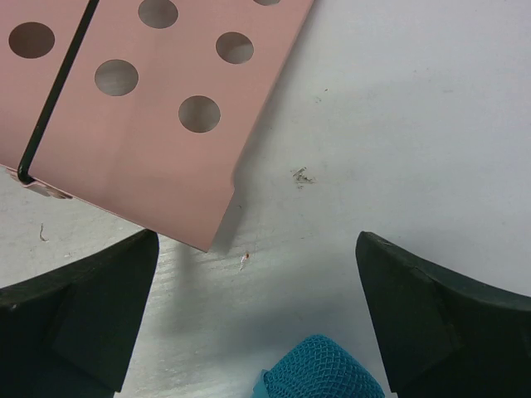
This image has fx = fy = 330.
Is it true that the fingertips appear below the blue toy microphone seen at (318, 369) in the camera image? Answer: no
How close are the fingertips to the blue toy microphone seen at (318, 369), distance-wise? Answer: 58 mm
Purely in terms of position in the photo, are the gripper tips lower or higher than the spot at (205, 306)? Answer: higher
